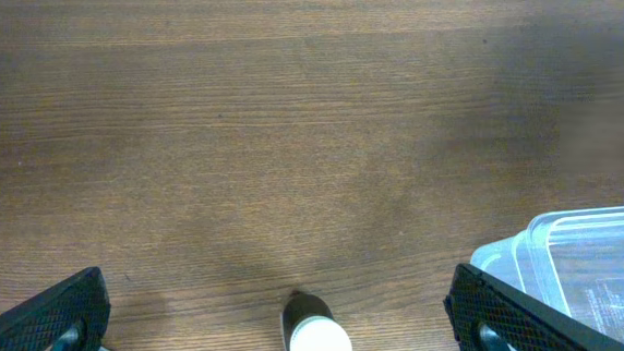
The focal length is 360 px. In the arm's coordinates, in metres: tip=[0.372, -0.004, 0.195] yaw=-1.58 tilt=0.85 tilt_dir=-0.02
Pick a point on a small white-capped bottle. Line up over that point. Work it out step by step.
Small white-capped bottle: at (315, 337)
Spot straight below the gripper: (277, 299)
Error right in the image ≈ 0.019 m
Error up in the image ≈ -0.020 m
Image right, in the arm's axes = (cos(yaw), sin(yaw)) = (cos(-1.58), sin(-1.58)) = (-0.009, -1.000)
Image up, in the arm's axes = (-sin(yaw), cos(yaw)) = (1.000, -0.009)
Move = error right × image right + error up × image up = 0.019 × (-0.009, -1.000) + (-0.020) × (1.000, -0.009) = (-0.020, -0.019) m
Goal = tip + move = (0.372, -0.004) + (-0.020, -0.019) = (0.352, -0.023) m
Length of the move = √((-0.020)² + (-0.019)²) = 0.028 m
Lined up already (within 0.02 m)? 0.028 ≥ 0.02, so no
